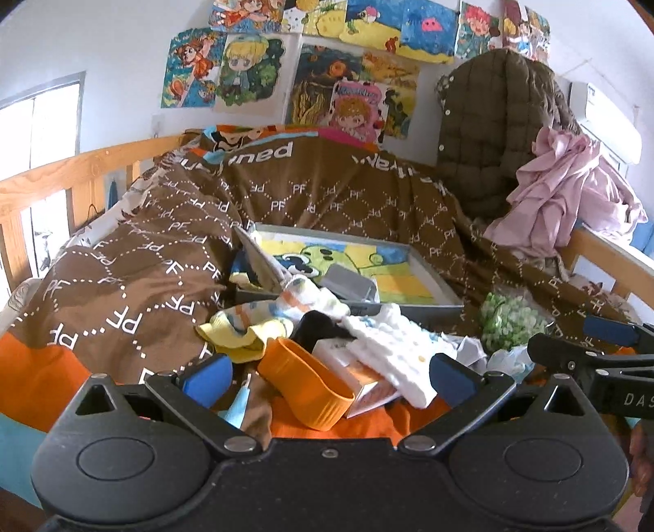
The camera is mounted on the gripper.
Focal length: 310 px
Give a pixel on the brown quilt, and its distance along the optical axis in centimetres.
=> x=135, y=262, 31.7 centimeters
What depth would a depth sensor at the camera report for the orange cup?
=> roughly 26.6 centimeters
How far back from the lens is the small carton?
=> roughly 27.0 centimeters
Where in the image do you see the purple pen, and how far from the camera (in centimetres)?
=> purple pen not visible
